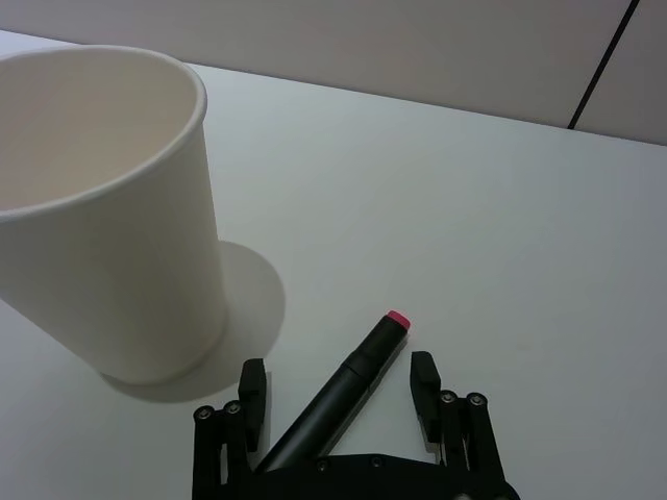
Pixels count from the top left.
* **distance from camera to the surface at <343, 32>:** 33 centimetres
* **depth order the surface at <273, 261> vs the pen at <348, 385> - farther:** the surface at <273, 261>
